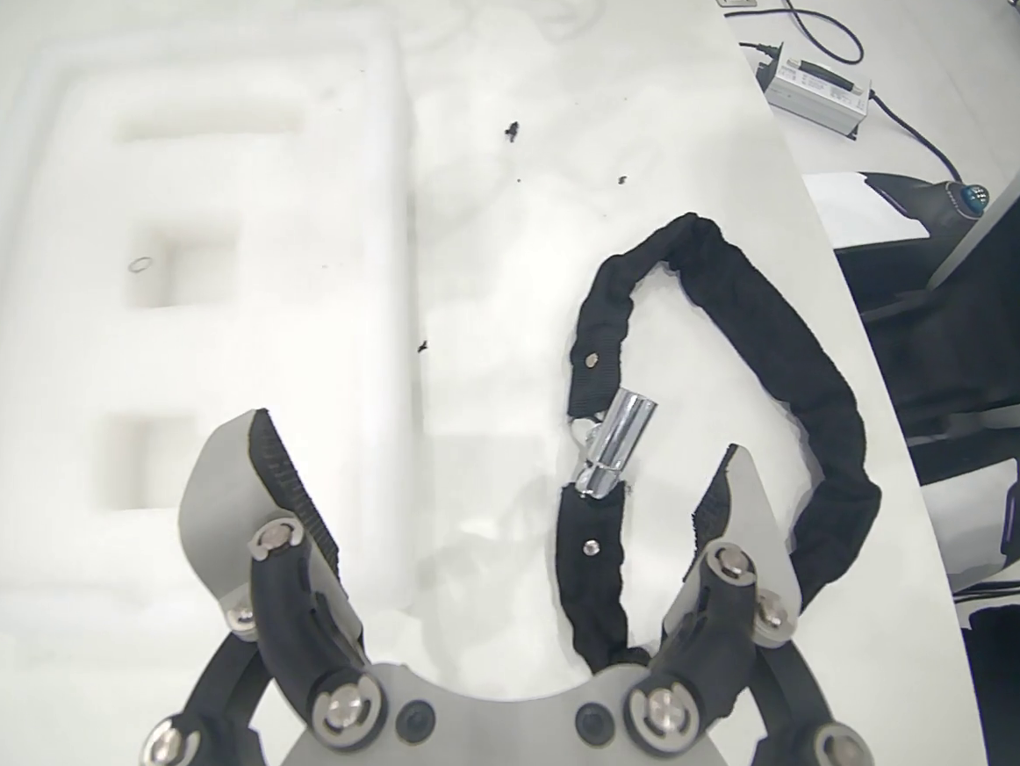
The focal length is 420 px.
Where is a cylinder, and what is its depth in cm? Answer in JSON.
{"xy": [616, 444], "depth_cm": 17.8}
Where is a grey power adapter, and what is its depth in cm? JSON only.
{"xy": [818, 96], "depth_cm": 96.4}
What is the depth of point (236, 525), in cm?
8.6
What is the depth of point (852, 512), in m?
0.195
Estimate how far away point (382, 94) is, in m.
0.207
